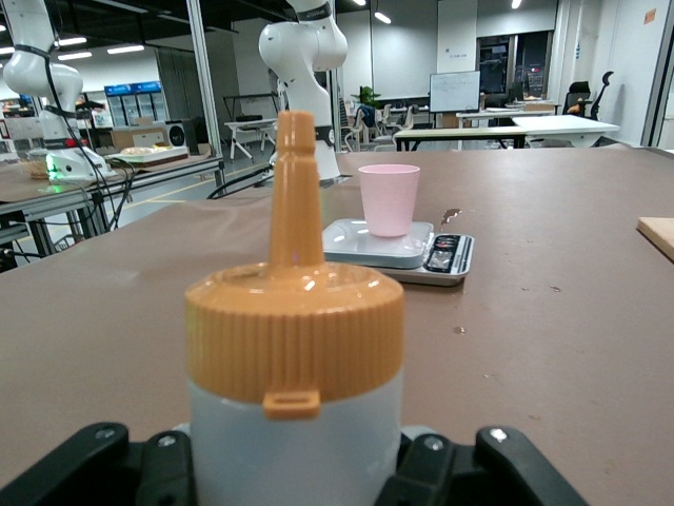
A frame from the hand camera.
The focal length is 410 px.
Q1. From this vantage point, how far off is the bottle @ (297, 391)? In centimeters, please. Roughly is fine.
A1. ~8cm.

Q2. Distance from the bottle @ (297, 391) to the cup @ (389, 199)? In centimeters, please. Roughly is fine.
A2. ~43cm.

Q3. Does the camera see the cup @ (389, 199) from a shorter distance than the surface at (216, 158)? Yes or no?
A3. Yes.

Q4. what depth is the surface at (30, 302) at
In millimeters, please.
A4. ~490mm.

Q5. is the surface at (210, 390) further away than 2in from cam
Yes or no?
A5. Yes.

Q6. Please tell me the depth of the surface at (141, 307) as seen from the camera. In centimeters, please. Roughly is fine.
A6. ~46cm.

